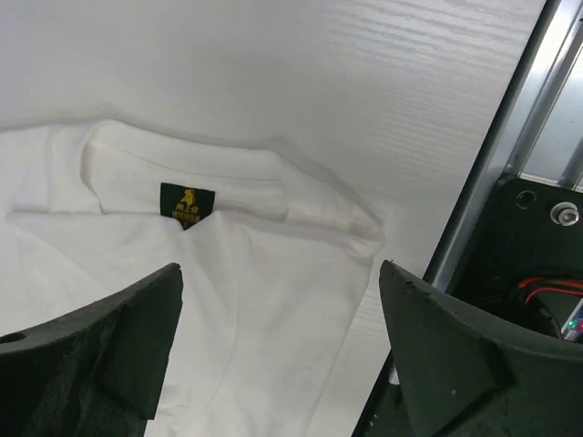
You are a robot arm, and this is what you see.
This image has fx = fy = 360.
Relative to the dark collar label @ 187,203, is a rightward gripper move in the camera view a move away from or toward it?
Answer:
away from
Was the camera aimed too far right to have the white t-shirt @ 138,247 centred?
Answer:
yes
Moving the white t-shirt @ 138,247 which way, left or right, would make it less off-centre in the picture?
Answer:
right
